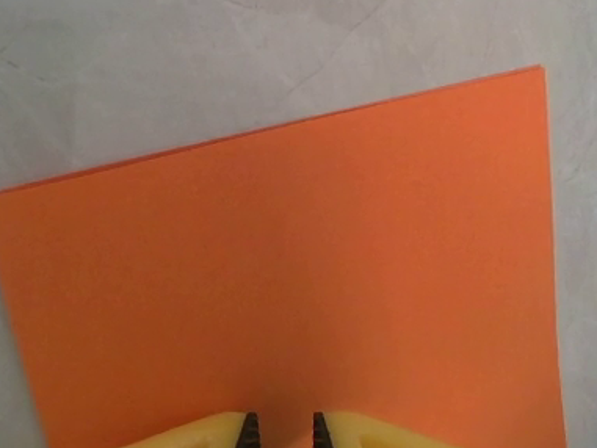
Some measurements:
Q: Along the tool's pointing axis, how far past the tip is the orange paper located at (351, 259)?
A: 1.5 centimetres.
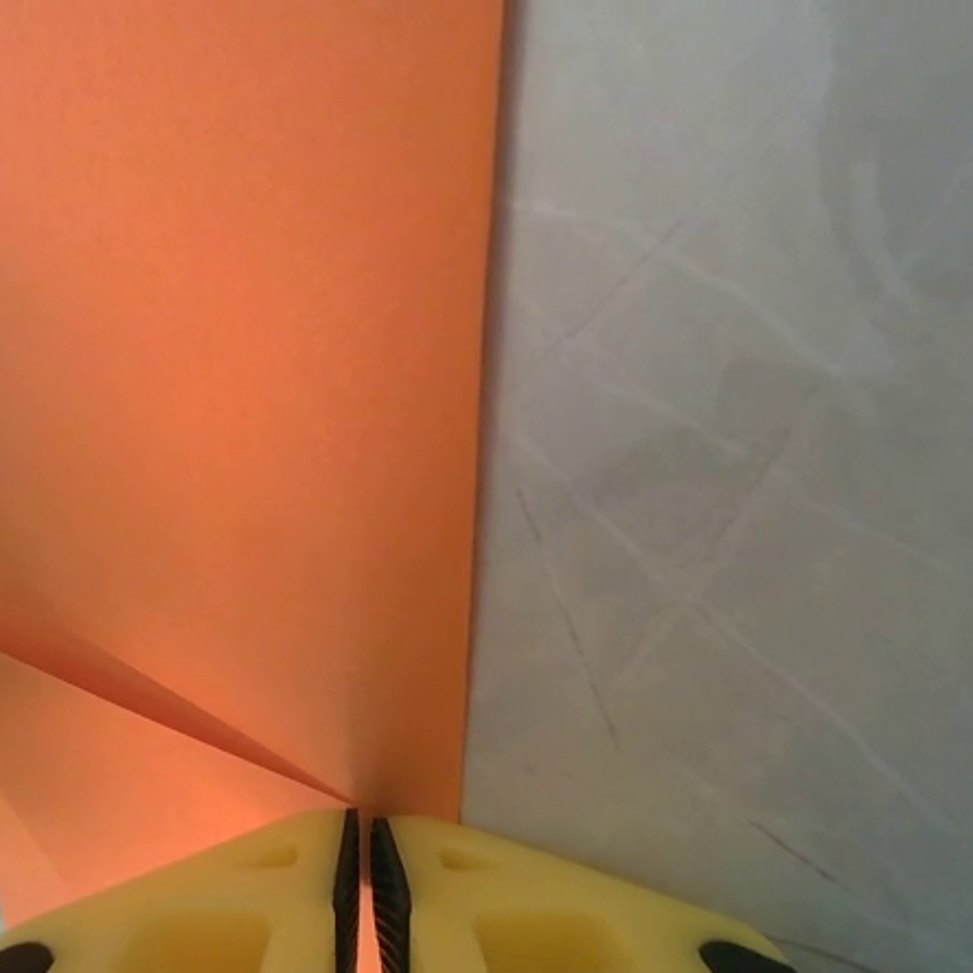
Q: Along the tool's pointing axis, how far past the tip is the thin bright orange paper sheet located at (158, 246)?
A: 1.3 centimetres.
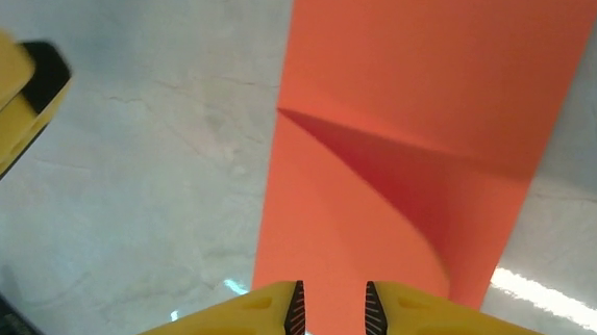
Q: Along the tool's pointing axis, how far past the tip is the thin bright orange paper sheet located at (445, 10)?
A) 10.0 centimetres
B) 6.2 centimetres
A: B)
